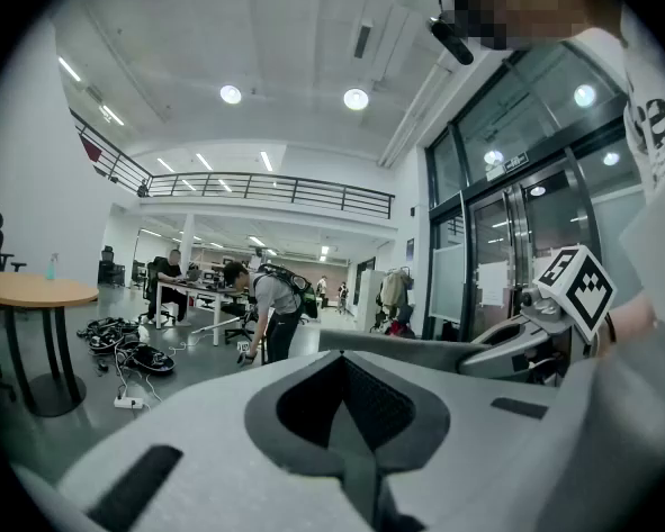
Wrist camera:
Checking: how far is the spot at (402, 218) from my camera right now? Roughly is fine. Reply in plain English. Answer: 3.9 m from the camera.
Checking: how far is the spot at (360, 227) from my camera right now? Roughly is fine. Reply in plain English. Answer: 4.1 m from the camera.
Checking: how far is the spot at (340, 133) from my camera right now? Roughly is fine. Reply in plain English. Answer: 4.2 m from the camera.
